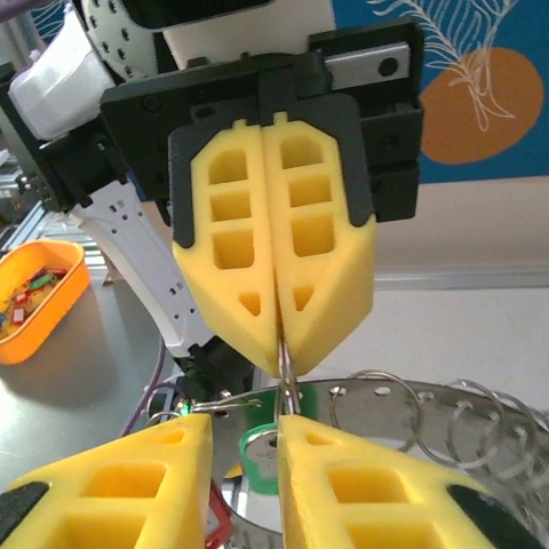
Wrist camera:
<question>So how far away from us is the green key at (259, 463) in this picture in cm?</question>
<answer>roughly 11.9 cm</answer>
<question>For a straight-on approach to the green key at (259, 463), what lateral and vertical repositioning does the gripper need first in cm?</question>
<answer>0.4 cm right / 2.6 cm down</answer>
